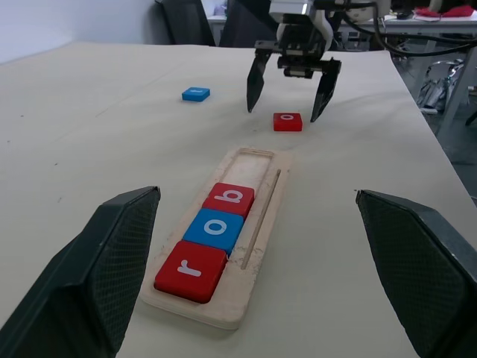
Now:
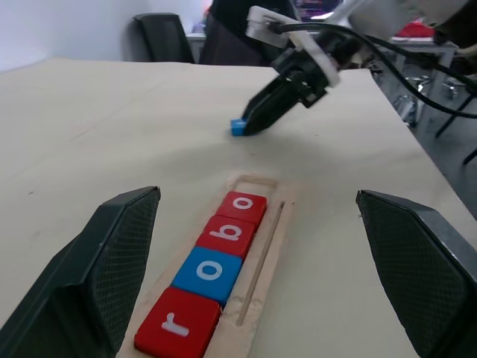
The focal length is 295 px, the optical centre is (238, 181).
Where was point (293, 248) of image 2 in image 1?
[288, 213]
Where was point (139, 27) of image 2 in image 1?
[161, 10]
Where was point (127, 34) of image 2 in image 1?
[149, 17]
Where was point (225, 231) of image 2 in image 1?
[228, 195]
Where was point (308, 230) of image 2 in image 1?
[304, 198]
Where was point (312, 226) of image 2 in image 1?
[309, 195]
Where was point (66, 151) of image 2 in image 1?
[87, 125]
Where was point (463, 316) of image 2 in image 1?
on the gripper
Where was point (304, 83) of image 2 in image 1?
moved
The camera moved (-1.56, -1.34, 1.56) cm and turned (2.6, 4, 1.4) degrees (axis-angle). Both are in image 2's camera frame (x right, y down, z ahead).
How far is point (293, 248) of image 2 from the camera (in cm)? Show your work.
Same point in image 1: (288, 213)
Lens distortion: small
With the camera's turn undone = (288, 213) rotated by (-2.6, -4, -1.4) degrees = (268, 225)
Shift in x = 268 - 293 = -25 px
Pixels from centre = 268 - 238 = 30 px
Depth = (focal length · move right - pixels from centre · move ahead) / shift = (295 · (-1.56) - 30 · 1.56) / (-25) = (-460.2 - 46.8) / (-25) = -507 / (-25) = 20.3 cm
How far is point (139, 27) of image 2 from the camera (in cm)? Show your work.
Same point in image 1: (161, 10)
Lens distortion: small
With the camera's turn undone = (161, 10) rotated by (-2.6, -4, -1.4) degrees = (137, 26)
Shift in x = 137 - 139 = -2 px, too small to triangulate
Depth ≈ 102.9 cm
